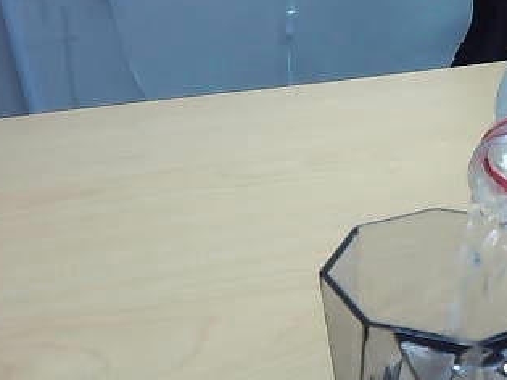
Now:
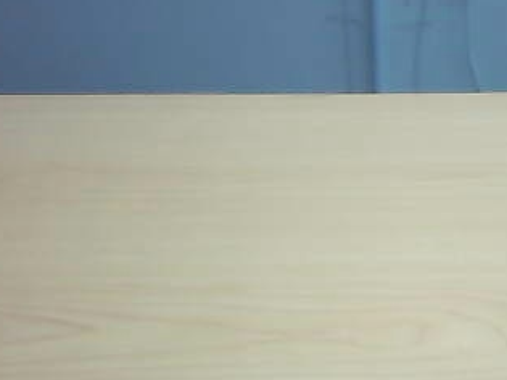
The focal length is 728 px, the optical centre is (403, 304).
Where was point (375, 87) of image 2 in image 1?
[28, 109]
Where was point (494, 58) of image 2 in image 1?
[157, 68]
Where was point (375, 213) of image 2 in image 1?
out of view
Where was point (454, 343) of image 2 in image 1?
[47, 378]
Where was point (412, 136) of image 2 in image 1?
[15, 162]
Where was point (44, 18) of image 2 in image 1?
out of view
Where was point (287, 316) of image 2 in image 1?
out of view
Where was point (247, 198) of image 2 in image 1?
out of view
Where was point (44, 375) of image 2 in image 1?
out of view
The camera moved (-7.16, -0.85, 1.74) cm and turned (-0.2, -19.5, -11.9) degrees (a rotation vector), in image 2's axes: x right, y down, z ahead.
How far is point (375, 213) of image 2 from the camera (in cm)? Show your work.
Match in image 1: out of view, so can't triangulate
Estimated depth ≈ 47.8 cm
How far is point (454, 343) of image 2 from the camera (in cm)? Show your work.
Match in image 1: (47, 378)
Lens distortion: small
Without the rotation = (47, 378) rotated by (0.2, 19.5, 11.9) degrees = (311, 325)
Shift in x = 311 − 454 = -143 px
Pixels from centre = 311 − 403 = -92 px
Depth = (focal length × move right − pixels from centre × move ahead) / shift = (728 × (-7.16) − (-92) × 1.74) / (-143) = (-5212.48 − (-160.08)) / (-143) = -5052.4 / (-143) = 35.3 cm
